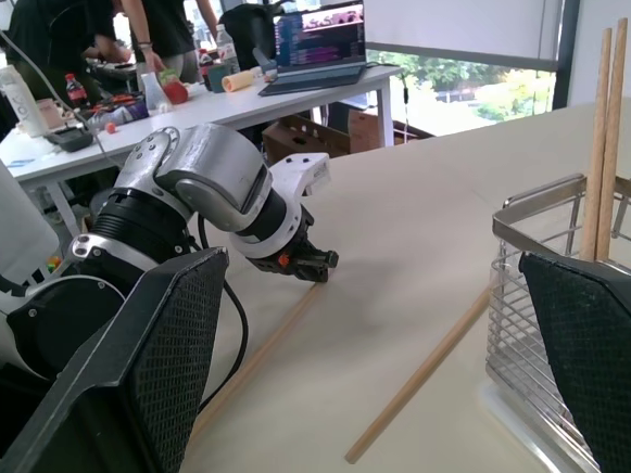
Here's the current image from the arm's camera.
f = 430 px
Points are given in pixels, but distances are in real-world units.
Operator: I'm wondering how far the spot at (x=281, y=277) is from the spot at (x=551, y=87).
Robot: Approximately 40.5 in.
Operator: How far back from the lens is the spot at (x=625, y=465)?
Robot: 2.7 in, roughly.
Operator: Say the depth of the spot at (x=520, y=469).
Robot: Depth: 10.1 in.
